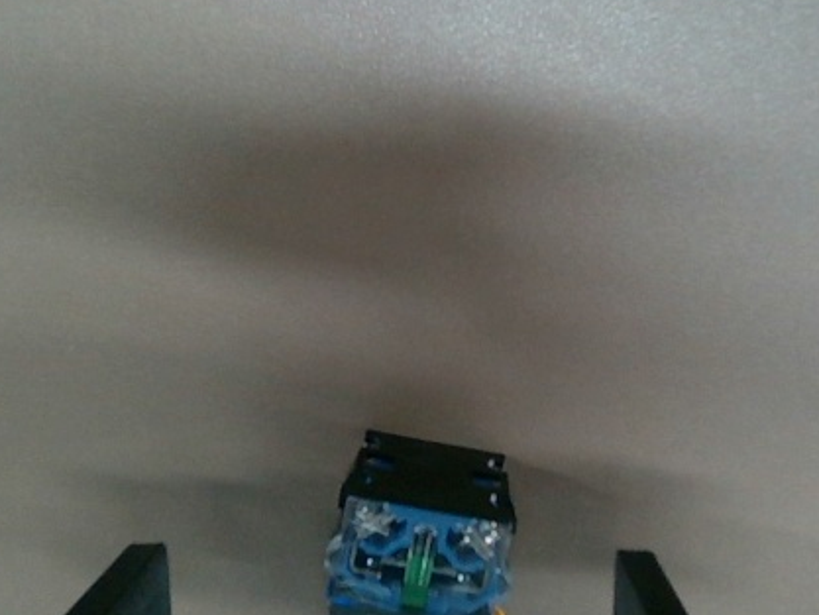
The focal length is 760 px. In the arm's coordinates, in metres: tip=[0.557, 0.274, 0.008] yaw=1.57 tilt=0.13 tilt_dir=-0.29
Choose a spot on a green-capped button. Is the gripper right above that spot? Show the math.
Green-capped button: at (425, 576)
Spot straight below the gripper: (398, 568)
Gap right in the image ~ 0.006 m
Gap up in the image ~ 0.007 m
Image right, in the arm's axes = (cos(yaw), sin(yaw)) = (cos(1.57), sin(1.57)) = (0.001, 1.000)
Image up, in the arm's axes = (-sin(yaw), cos(yaw)) = (-1.000, 0.001)
Move = gap right * image right + gap up * image up = 0.006 * (0.001, 1.000) + 0.007 * (-1.000, 0.001) = (-0.007, 0.006) m
Goal = tip + move = (0.557, 0.274) + (-0.007, 0.006) = (0.550, 0.280) m
Distance to move = sqrt((-0.007)**2 + 0.006**2) = 0.009 m
Lined up (within 0.02 m)? 0.009 < 0.02, so yes
